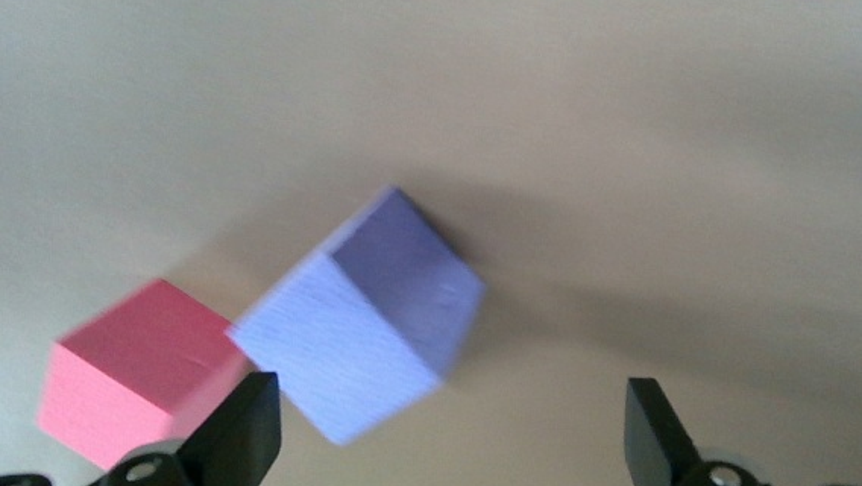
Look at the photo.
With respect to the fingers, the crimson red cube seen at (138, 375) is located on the left.
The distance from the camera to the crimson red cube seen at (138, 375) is ten inches.
